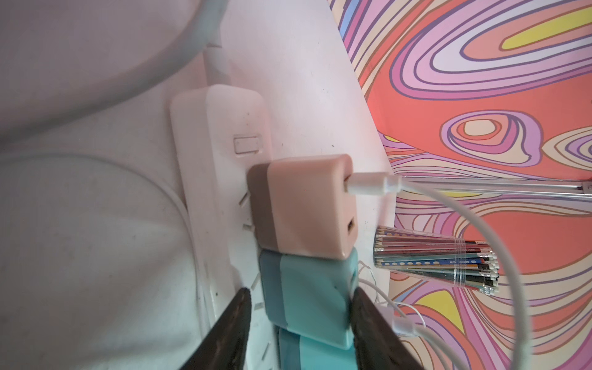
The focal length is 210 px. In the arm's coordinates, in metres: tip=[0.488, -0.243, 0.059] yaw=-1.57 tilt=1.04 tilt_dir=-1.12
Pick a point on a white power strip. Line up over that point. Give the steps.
White power strip: at (207, 144)
Going straight down, the gripper lands at: (297, 299)
Error right in the image: about -0.023 m
Error up in the image: about 0.066 m
Image right, in the arm's axes = (cos(yaw), sin(yaw)) = (cos(-1.57), sin(-1.57)) = (0.001, -1.000)
Image up, in the arm's axes = (-sin(yaw), cos(yaw)) = (1.000, 0.001)
Move = error right * image right + error up * image up = -0.023 * (0.001, -1.000) + 0.066 * (1.000, 0.001) = (0.066, 0.023) m
New position = tip + move = (0.488, -0.243) + (0.066, 0.023) = (0.554, -0.220) m
Distance to move = sqrt(0.066^2 + 0.023^2) = 0.070 m
Lined up already (within 0.02 m)? 0.070 >= 0.02, so no
